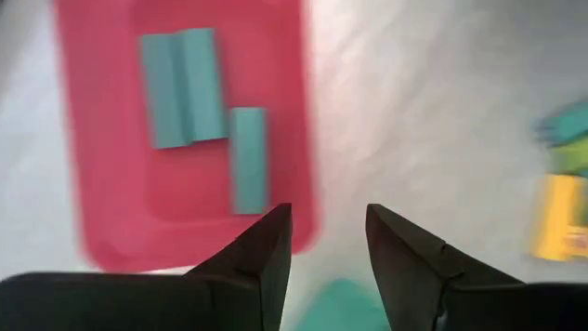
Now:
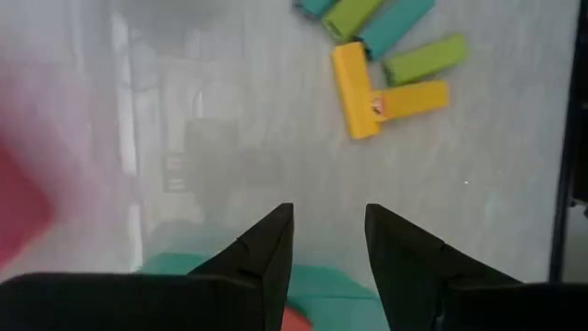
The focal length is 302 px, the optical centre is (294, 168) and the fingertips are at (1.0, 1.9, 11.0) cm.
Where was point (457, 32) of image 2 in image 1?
out of view
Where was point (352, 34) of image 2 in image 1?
[578, 169]
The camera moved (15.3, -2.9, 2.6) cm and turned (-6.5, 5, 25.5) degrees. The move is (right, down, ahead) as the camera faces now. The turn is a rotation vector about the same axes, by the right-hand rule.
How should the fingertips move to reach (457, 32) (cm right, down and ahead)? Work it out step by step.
Same point in image 1: out of view, so can't triangulate
Depth ~ 27.4 cm
Right of the camera ~ 15.0 cm
Down from the camera ~ -12.5 cm
Offset = (right, down, depth) - fingertips = (15.0, -12.5, 27.4) - (1.0, 1.9, 11.0) = (14.0, -14.4, 16.4) cm
Between the fingers? no
